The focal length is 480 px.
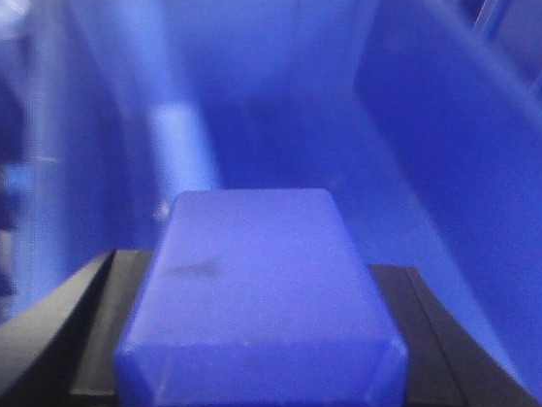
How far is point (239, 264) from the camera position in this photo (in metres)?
0.082

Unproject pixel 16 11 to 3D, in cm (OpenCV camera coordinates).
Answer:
(-17.9, -13.6, 32.9)

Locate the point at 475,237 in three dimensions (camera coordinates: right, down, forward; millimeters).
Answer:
(174, 29, 423)

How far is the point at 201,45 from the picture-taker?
48.4 cm

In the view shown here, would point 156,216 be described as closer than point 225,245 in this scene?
No

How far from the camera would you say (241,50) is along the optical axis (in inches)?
19.82

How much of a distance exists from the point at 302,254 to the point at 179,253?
0.072 ft

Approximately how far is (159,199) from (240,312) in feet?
1.364

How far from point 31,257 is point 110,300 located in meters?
0.169

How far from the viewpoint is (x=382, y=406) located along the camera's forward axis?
0.065 m

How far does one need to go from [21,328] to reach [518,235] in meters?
0.377

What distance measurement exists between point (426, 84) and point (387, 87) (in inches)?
2.69

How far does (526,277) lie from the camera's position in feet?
1.241

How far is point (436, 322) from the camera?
0.092 metres

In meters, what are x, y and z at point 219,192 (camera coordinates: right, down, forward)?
(-0.012, -0.002, 0.108)

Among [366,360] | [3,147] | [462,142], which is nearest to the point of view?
[366,360]

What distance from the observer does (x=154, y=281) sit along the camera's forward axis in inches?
3.06

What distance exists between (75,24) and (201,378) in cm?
44.5

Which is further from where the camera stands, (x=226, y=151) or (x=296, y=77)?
(x=296, y=77)

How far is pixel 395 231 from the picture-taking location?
472 mm

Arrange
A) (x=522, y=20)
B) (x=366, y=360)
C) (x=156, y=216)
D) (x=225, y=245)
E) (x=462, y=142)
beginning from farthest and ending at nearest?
1. (x=522, y=20)
2. (x=156, y=216)
3. (x=462, y=142)
4. (x=225, y=245)
5. (x=366, y=360)

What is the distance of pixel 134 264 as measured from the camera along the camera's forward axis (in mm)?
110

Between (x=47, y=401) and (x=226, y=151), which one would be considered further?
(x=226, y=151)
